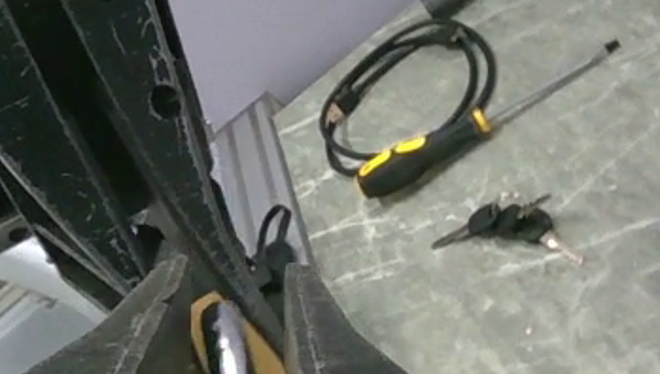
camera to the spot at (x=201, y=240) distance pls
I need it in cm. Roughly is fine.
21 centimetres
Is the spot at (x=322, y=21) out past 130 centimetres from the camera? Yes or no?
no
What is the Euclidean distance between the spot at (x=435, y=95) and the spot at (x=367, y=312) (cm)? Roughly is fine.
19 centimetres
Q: distance between the spot at (x=522, y=354) and the spot at (x=212, y=293) (cm)? Roughly is fine.
30 centimetres
How far are the spot at (x=254, y=118) and the spot at (x=322, y=21) from each other (cm)? Roughly is fine.
11 centimetres
